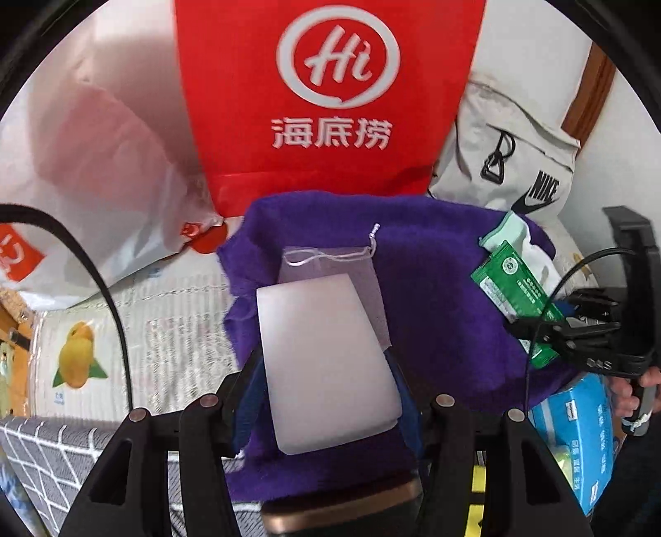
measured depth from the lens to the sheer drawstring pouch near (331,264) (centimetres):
20.8
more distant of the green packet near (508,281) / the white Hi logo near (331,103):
green packet
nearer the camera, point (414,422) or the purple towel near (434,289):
point (414,422)
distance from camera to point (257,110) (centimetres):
14.9
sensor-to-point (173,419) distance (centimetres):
6.8
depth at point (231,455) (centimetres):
6.3
